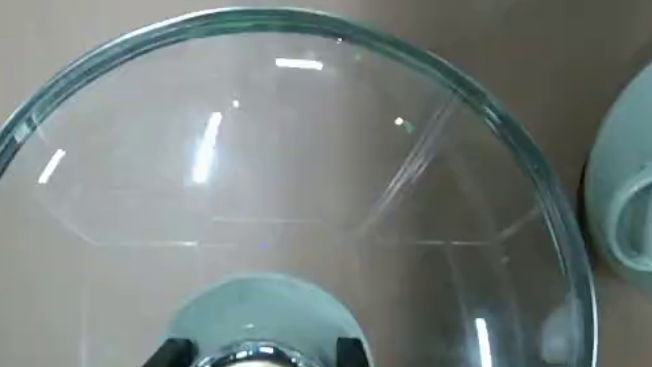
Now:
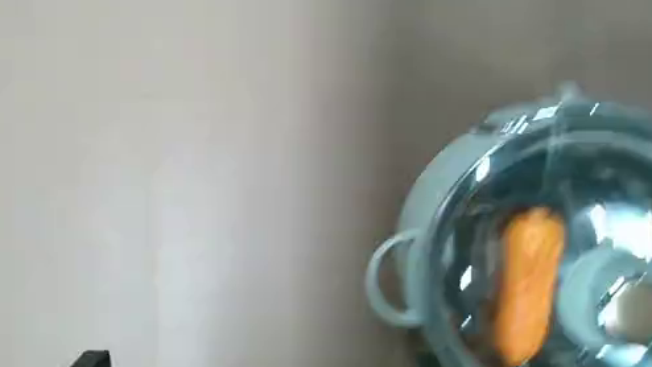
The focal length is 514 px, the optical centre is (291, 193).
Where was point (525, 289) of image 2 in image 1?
out of view
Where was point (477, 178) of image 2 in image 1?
out of view
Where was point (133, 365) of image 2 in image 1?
hidden
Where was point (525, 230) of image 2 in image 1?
out of view
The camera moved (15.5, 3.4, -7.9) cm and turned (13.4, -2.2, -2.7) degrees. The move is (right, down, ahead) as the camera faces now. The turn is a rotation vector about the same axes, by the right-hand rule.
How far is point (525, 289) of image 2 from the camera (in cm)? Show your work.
Match in image 1: out of view, so can't triangulate
Estimated depth ≈ 41.9 cm
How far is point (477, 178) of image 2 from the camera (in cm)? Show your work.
Match in image 1: out of view, so can't triangulate
Estimated depth ≈ 36.6 cm
